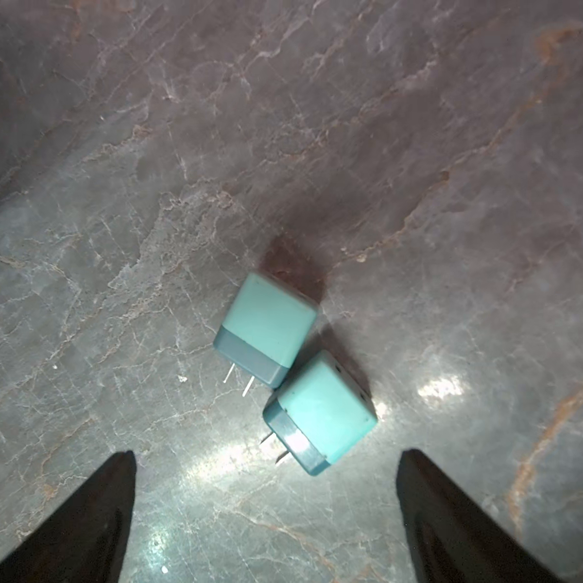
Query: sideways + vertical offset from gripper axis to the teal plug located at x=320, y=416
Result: Right: 28 mm, then down: 39 mm.
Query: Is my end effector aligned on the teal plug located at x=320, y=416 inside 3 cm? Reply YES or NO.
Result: NO.
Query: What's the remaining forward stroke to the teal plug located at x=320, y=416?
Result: 56 mm.
